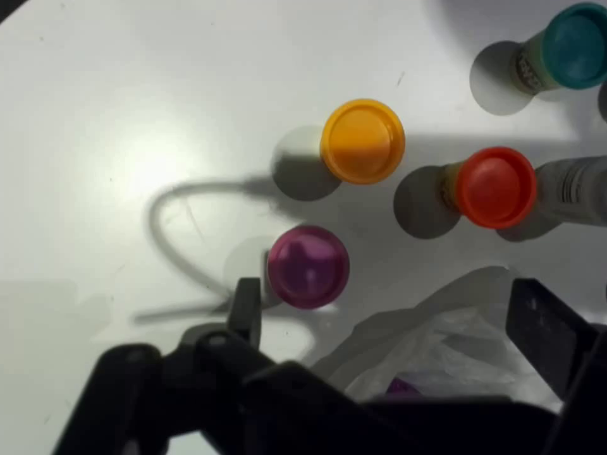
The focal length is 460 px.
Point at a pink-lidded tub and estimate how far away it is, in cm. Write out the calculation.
Pixel: (308, 266)
Endpoints: (263, 267), (349, 267)
Size in the image = 349 - 263 = 86 px
Actual size ≈ 5.2 cm
Distance = focal length * actual size / size in the image = 460 * 5.2 / 86 = 27.8 cm
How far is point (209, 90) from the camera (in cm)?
31.9
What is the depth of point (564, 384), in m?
0.13
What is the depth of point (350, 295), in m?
0.34
